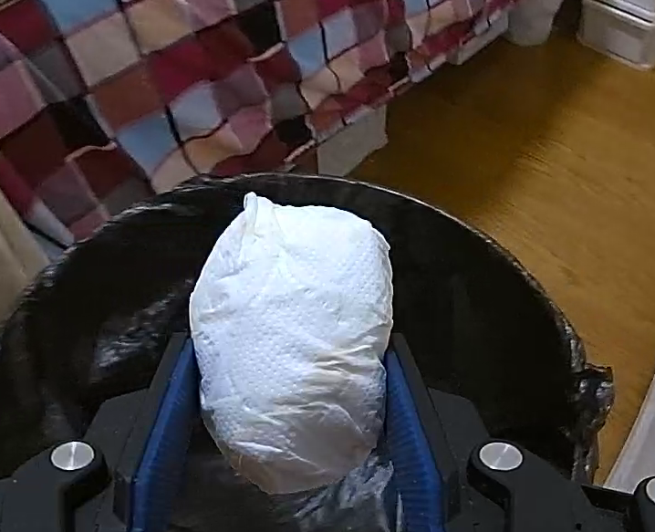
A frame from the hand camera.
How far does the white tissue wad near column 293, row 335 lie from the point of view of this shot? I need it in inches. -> It's roughly 4.1 in from the lens.
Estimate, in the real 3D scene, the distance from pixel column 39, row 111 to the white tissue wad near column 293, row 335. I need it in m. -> I'd say 0.457 m.
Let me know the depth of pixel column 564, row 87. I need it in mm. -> I'd say 1364 mm.
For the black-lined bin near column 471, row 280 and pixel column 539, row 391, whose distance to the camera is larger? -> The more distant is the black-lined bin near column 471, row 280.
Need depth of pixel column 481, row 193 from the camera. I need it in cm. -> Roughly 111.2 cm from the viewpoint.
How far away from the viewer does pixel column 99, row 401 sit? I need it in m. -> Maybe 0.285 m.
